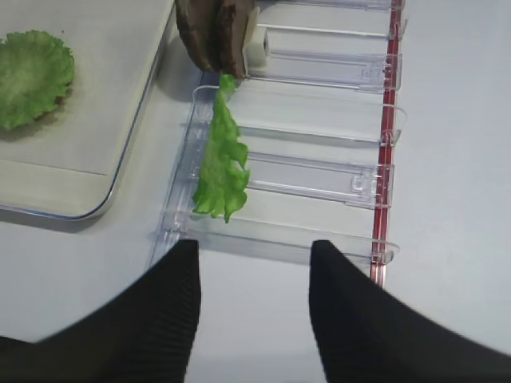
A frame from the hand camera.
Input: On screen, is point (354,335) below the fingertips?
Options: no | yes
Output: yes
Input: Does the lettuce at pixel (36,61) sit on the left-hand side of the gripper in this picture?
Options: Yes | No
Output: Yes
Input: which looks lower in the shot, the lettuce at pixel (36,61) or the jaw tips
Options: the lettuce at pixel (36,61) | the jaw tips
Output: the jaw tips
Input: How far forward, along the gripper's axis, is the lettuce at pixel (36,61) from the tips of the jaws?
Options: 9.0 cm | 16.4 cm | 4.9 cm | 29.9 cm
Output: 29.9 cm
